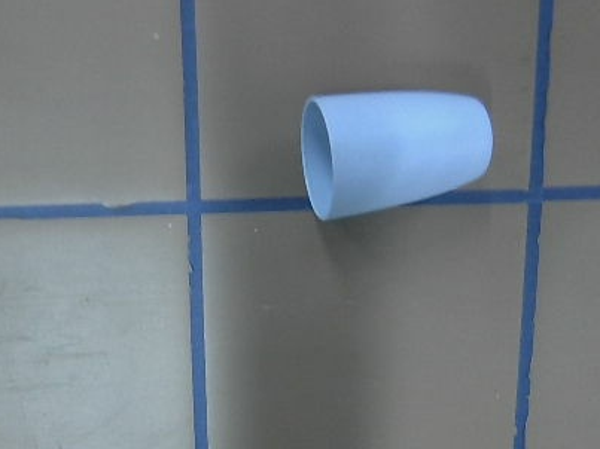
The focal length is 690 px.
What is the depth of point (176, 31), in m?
0.465
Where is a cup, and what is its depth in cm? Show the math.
Pixel: (390, 147)
Edges: (302, 159), (492, 145)
Size in the image = √((492 − 302)² + (159 − 145)²) = 191 px
Actual size ≈ 12.2 cm
Depth = focal length × actual size ÷ size in the image = 690 × 12.2 ÷ 191 = 44.1 cm
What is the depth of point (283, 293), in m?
0.494
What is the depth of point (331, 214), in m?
0.443
